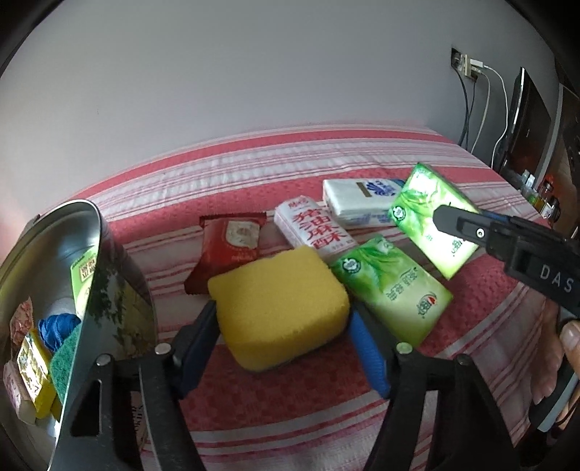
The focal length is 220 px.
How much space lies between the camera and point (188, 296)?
0.484 ft

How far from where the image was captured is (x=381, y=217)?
0.577 ft

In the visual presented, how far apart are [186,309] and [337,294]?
0.102 metres

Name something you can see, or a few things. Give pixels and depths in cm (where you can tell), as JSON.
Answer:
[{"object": "open round tin", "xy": [108, 275], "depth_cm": 8.9}, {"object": "yellow sponge", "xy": [279, 308], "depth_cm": 10.4}, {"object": "red striped cloth", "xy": [482, 300]}, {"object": "red sachet", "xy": [232, 242], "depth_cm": 14.5}, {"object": "white-blue tissue pack", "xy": [358, 197], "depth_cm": 17.6}]

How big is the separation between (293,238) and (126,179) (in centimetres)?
33.3

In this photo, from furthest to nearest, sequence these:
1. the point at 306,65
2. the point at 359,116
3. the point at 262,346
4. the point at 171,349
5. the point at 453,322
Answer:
the point at 359,116 > the point at 306,65 > the point at 453,322 > the point at 262,346 > the point at 171,349

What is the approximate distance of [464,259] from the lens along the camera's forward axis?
109mm

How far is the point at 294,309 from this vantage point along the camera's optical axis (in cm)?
10.3

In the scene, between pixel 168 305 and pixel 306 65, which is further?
pixel 306 65

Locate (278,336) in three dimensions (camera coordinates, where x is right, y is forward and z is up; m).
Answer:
(-0.002, 0.093, -0.040)

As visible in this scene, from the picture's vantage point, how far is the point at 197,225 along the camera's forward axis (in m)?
0.201

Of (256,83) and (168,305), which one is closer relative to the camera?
(168,305)

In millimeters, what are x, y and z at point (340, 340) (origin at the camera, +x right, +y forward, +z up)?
(34, 122, -56)

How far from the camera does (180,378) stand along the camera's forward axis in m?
0.061

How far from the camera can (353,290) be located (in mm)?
119

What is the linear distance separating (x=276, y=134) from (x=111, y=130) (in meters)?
0.323

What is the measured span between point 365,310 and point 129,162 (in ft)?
1.535

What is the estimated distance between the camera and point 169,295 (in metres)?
0.147
